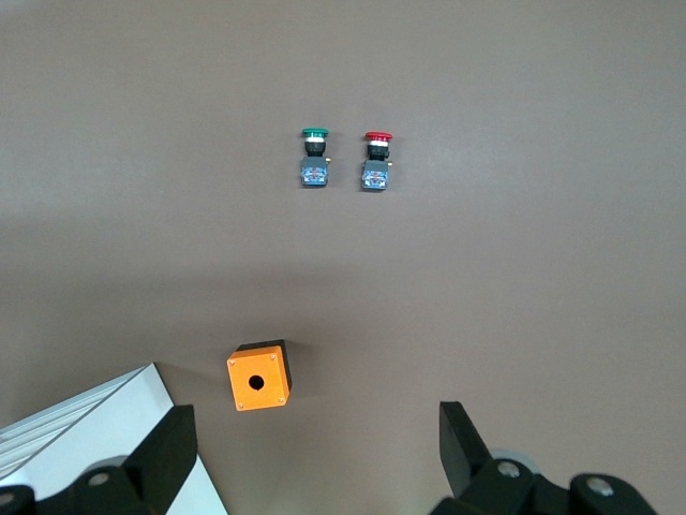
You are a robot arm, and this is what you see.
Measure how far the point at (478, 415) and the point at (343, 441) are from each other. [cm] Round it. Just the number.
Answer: 22
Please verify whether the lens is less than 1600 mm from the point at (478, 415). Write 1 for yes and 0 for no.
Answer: 1
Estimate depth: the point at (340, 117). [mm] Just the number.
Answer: 594
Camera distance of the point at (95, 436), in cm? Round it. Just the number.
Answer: 48
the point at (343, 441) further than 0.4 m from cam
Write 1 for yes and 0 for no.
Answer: 1
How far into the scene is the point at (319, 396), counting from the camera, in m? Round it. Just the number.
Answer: 0.65
